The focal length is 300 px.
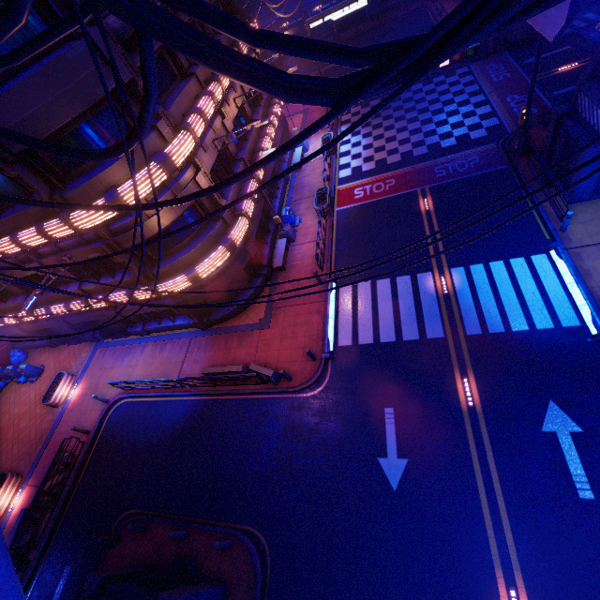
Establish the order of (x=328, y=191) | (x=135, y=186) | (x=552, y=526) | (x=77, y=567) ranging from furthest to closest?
(x=328, y=191)
(x=77, y=567)
(x=552, y=526)
(x=135, y=186)

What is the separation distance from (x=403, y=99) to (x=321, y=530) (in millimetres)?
31402

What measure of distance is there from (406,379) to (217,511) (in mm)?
9840

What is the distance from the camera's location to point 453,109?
22.8m

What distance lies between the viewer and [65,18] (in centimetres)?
248

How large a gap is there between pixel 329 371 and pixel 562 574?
946 centimetres

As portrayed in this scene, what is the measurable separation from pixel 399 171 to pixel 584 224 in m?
11.0

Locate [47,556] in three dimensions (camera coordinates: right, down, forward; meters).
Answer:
(-12.22, 12.40, 14.51)

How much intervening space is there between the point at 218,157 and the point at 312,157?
16.4m

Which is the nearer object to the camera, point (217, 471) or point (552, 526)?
point (552, 526)

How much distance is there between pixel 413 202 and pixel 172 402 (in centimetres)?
1878

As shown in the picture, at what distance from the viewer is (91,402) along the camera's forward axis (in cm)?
1917

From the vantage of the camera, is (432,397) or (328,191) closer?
(432,397)

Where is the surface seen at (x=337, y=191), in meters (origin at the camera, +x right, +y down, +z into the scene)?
(2.83, -8.08, 22.38)

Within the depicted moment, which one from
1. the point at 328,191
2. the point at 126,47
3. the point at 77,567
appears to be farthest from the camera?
the point at 328,191

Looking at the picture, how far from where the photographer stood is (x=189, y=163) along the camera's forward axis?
1378cm

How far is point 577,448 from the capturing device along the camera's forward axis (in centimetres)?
969

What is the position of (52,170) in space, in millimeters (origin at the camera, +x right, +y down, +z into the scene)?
(-9234, -4835, 11172)

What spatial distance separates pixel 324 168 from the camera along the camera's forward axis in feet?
72.9

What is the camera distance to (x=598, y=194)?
14.1 metres

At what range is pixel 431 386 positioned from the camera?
1237 centimetres

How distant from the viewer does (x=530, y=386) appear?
11.1 metres

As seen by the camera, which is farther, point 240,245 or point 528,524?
point 240,245
